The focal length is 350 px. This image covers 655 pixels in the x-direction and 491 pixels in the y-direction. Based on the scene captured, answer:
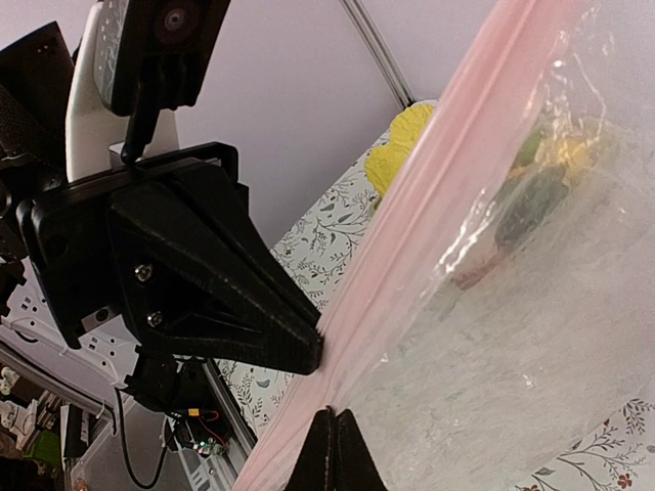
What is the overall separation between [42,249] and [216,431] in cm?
45.4

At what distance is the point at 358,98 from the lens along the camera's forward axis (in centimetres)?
75.6

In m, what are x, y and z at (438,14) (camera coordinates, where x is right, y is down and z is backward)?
(0.206, -0.431, -0.538)

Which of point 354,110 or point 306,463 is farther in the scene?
point 354,110

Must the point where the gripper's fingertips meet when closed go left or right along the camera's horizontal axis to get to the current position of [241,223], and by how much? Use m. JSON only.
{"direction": "left", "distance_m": 0.030}

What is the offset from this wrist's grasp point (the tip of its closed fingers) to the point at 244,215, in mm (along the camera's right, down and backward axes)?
(-29, -62, -20)

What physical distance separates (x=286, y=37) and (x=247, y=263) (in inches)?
26.16

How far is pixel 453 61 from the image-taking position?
612 millimetres

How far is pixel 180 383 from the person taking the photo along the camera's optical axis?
468mm

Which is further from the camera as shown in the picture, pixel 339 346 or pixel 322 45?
pixel 322 45

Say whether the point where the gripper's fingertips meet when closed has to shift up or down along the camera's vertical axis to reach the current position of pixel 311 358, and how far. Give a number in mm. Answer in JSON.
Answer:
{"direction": "up", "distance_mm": 21}

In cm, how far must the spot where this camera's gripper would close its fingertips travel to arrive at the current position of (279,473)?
4.1

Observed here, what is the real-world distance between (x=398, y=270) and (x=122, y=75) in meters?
0.09

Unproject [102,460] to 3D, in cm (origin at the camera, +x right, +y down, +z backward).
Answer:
(-48.4, 46.5, -53.8)

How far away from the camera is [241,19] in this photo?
55.2 centimetres

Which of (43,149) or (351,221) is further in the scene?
(351,221)

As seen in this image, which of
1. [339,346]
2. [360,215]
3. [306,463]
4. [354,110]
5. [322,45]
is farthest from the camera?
[354,110]

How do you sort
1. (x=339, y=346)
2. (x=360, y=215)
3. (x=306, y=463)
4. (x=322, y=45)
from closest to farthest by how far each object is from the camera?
(x=306, y=463), (x=339, y=346), (x=360, y=215), (x=322, y=45)

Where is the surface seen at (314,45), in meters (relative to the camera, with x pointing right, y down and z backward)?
(-0.030, -0.417, -0.654)

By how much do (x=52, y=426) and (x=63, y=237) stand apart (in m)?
1.27

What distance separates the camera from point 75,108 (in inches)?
3.68

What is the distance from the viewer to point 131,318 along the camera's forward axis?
0.12m

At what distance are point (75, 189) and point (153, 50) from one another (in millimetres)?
54

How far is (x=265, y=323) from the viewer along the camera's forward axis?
0.306ft

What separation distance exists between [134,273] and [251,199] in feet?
1.96

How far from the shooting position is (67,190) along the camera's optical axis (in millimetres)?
97

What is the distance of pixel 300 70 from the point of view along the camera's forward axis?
65.4 cm
